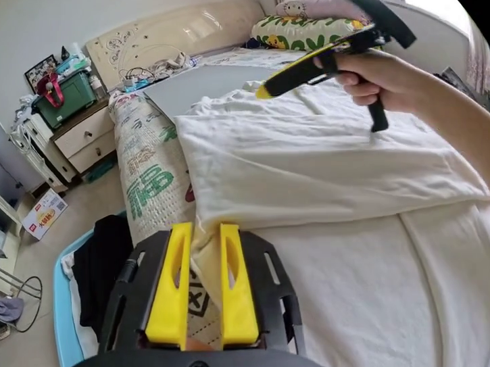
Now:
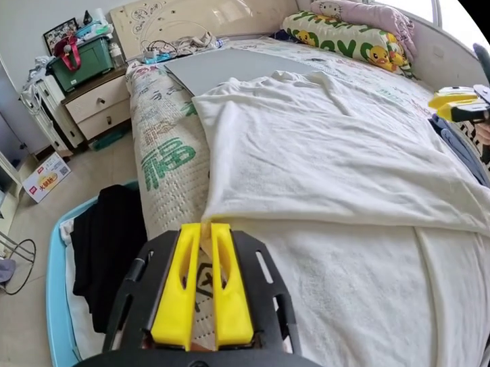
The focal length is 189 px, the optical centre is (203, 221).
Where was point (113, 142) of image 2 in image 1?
[105, 172]
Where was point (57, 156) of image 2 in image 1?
[53, 192]
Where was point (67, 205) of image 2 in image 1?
[67, 239]
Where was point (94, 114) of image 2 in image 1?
[83, 147]
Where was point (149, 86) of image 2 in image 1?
[130, 115]
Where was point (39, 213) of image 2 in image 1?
[41, 250]
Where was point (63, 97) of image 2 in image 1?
[51, 134]
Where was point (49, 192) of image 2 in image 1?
[49, 229]
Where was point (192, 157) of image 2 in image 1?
[171, 182]
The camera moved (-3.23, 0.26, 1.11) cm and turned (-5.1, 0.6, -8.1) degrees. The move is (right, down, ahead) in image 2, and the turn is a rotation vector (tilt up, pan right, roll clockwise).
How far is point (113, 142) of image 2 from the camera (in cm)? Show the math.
Match in image 1: (105, 172)
Lens distortion: too large to triangulate
Depth by eye ≈ 173.9 cm
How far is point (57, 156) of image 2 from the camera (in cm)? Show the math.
Match in image 1: (53, 192)
Lens distortion: too large to triangulate
Depth by eye ≈ 148.4 cm
